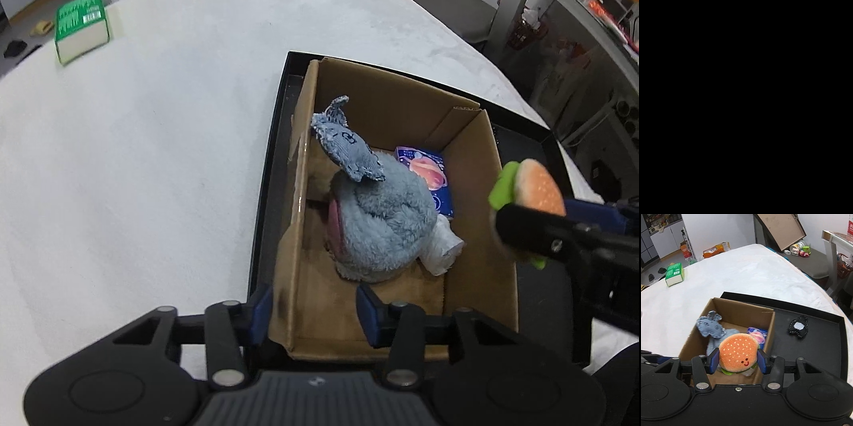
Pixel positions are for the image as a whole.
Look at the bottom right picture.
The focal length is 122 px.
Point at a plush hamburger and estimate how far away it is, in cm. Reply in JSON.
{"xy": [738, 352], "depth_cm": 12.9}
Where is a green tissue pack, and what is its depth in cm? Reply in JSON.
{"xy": [675, 273], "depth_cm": 54.2}
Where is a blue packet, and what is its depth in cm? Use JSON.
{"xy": [759, 334], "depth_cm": 29.2}
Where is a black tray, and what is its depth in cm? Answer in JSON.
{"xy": [825, 344], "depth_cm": 27.7}
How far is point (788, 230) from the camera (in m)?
0.622
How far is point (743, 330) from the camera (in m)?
0.331
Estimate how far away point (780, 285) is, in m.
0.429
